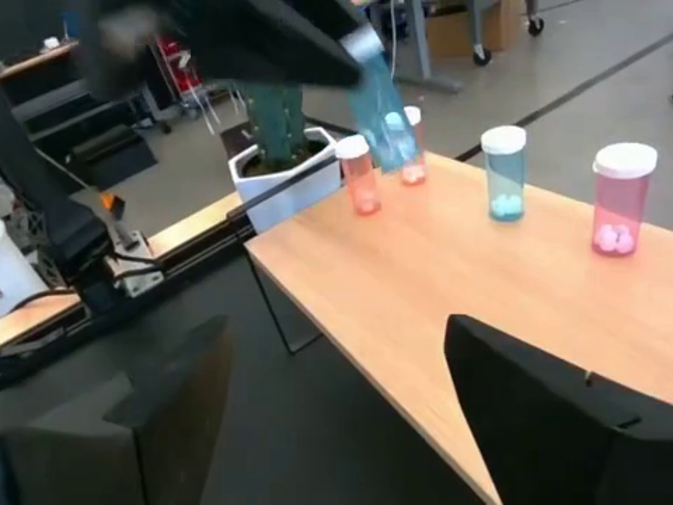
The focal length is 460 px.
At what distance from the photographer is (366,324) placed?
0.943ft

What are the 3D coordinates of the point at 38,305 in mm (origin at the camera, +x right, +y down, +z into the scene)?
(-470, 83, 666)

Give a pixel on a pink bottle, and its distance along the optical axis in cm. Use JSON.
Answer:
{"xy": [621, 199], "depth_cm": 26.5}

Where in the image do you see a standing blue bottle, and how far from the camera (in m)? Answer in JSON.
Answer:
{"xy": [504, 174], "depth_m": 0.315}

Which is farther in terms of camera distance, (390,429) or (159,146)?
(159,146)

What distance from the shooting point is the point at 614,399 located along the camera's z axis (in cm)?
6.8

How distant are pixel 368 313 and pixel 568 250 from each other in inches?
5.15

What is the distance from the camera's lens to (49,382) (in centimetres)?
52.8

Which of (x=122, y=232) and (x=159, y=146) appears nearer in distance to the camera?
(x=122, y=232)

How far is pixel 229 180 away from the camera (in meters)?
2.741

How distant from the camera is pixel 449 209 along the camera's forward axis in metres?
0.361

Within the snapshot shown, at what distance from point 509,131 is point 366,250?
12.6 centimetres

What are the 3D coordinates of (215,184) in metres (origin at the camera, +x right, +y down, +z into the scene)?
(-0.754, -0.421, 2.740)

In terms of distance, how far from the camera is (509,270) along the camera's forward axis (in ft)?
0.969

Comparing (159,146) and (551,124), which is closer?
(551,124)

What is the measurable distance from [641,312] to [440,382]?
110 mm

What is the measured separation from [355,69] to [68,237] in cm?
46.2

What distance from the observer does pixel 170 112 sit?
3.788 metres

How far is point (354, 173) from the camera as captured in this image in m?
0.360
